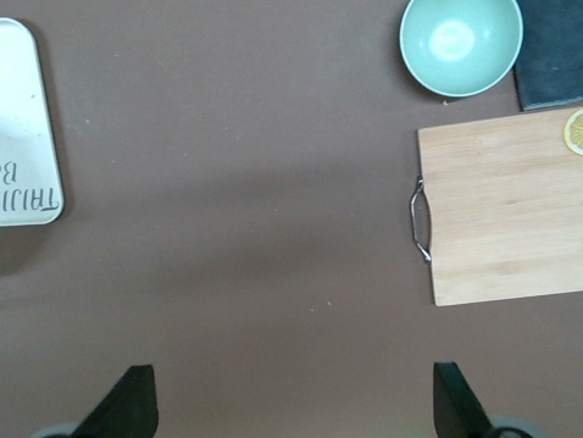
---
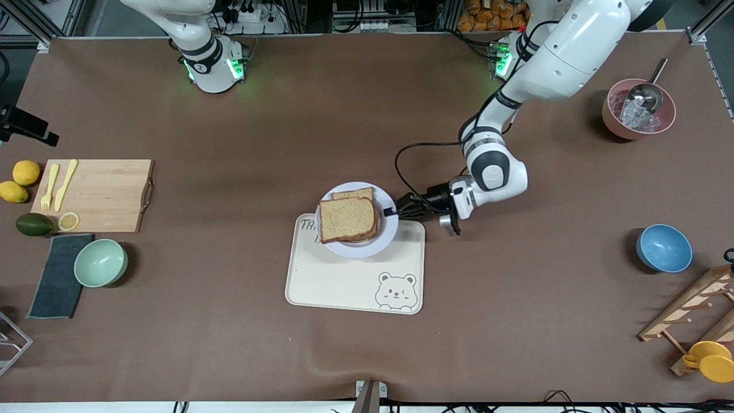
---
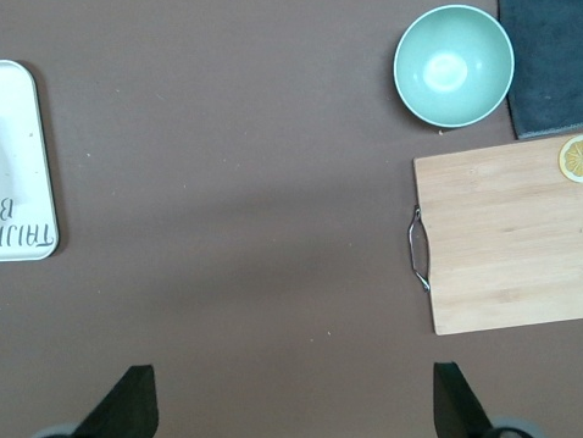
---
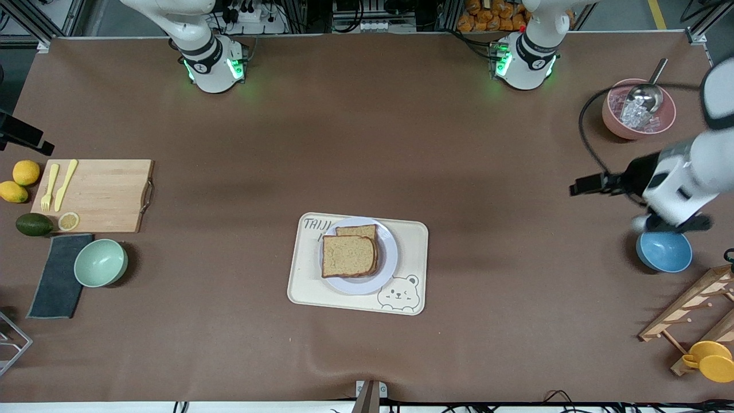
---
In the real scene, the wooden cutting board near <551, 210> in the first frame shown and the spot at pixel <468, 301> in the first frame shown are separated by 6 inches, point to point.
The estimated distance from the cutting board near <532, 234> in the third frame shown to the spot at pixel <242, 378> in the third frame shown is 17 inches.
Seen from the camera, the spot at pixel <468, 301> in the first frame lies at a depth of 24 inches.
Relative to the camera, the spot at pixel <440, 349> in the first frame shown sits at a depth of 25 inches.
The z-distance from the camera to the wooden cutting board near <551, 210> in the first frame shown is 22 inches.
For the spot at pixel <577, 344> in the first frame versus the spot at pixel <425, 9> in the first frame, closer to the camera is the spot at pixel <425, 9> in the first frame.
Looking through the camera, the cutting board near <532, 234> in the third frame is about 22 inches away.
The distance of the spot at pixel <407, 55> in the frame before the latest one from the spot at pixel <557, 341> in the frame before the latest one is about 16 inches.
